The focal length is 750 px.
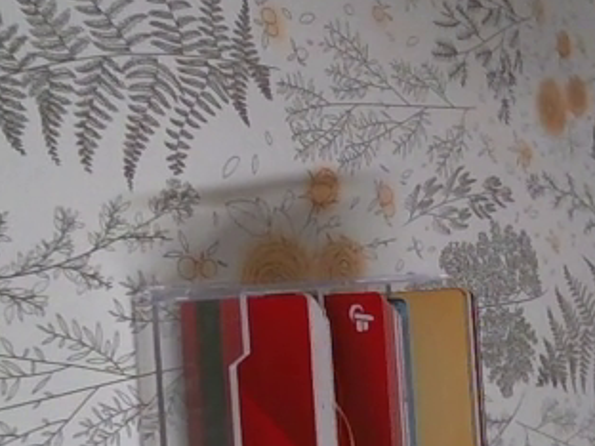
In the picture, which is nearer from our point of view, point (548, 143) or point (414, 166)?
point (414, 166)

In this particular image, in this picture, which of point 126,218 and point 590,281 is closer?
point 126,218

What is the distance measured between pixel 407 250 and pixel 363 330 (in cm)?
12.4

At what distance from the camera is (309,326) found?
271 millimetres

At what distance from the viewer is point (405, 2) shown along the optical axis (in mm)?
420

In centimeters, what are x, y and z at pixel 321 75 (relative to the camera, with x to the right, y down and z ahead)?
(1.2, -7.2, 36.9)

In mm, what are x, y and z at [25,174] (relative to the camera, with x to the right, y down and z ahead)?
(-96, -17, 264)

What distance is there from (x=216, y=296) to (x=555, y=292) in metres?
0.297

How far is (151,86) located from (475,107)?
0.228 meters

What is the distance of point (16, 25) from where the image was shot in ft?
0.877

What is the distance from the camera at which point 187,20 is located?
31.8 cm

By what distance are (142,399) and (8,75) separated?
128 mm

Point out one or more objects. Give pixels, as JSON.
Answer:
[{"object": "clear plastic rack", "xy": [161, 429]}]

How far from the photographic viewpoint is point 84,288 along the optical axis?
274mm

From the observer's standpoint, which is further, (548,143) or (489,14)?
(548,143)

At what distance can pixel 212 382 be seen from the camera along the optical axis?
28.3 cm

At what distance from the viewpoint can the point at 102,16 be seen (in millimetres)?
291

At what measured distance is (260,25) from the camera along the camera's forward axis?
345 mm
